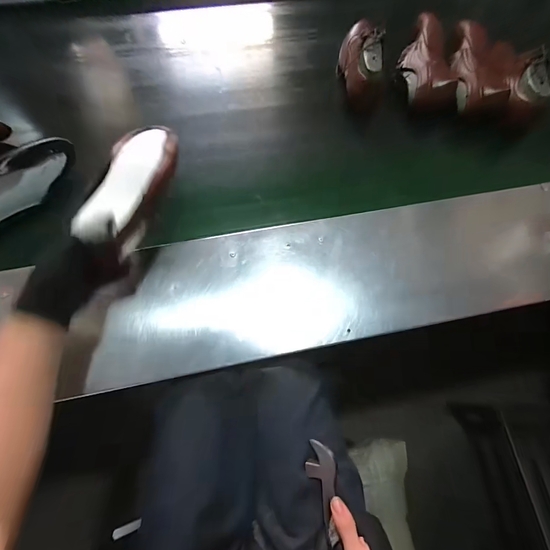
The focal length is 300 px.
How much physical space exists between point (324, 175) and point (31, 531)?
4.001ft

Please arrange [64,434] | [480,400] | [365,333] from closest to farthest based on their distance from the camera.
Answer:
[365,333] < [64,434] < [480,400]

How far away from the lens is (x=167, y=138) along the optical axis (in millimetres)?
484

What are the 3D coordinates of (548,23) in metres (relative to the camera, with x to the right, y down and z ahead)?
(1.099, -1.009, 1.200)

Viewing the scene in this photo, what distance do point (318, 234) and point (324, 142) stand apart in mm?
257

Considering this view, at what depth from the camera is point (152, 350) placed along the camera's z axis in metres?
0.45

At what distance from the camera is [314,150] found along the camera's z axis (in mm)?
651

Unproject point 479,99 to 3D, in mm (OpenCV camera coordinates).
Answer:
(449, -385, 655)

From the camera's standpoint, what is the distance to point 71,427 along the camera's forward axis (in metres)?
0.93

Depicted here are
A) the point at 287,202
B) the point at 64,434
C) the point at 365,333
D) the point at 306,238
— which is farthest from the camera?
the point at 64,434

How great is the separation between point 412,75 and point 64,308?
80.0 cm

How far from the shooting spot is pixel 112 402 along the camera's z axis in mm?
1001

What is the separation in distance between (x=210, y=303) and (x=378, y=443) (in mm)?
435

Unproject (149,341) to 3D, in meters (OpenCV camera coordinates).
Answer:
(-0.191, 0.101, 0.456)

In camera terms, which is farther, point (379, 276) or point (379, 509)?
point (379, 509)

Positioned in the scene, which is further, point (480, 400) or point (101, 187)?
point (480, 400)

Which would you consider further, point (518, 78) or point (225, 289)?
point (518, 78)

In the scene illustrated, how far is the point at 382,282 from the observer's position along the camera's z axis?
492mm

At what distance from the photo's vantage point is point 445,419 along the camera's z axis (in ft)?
3.58

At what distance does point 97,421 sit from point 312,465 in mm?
878

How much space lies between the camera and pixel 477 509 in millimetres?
968

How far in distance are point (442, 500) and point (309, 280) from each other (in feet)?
3.57

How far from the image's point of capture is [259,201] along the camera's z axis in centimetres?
61.5
